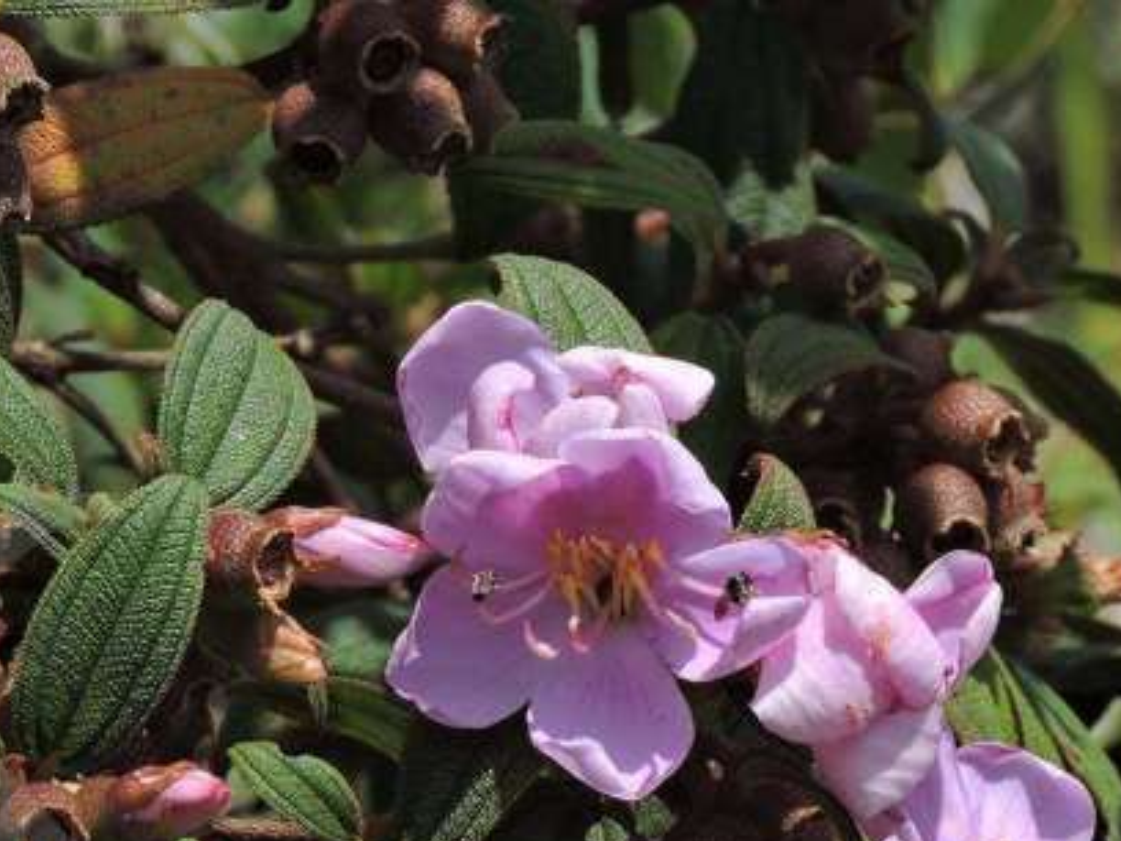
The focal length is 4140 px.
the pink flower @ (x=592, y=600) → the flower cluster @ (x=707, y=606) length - 12 mm
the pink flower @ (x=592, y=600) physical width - 40 mm
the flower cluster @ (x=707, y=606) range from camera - 417 mm
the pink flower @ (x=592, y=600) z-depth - 421 mm
